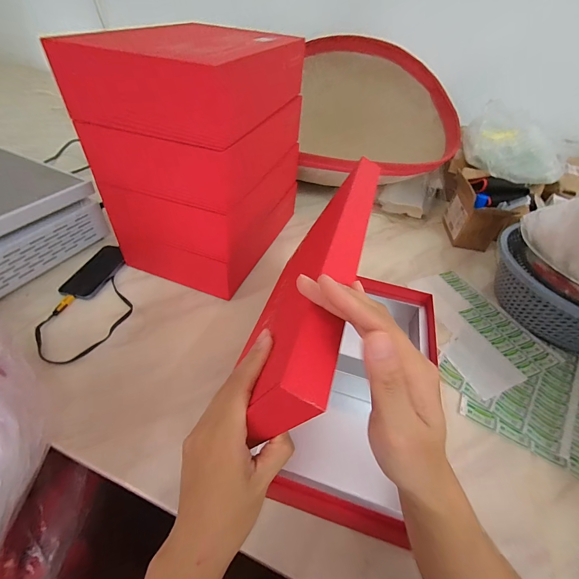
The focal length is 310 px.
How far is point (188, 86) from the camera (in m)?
0.44
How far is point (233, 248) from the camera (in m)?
0.63
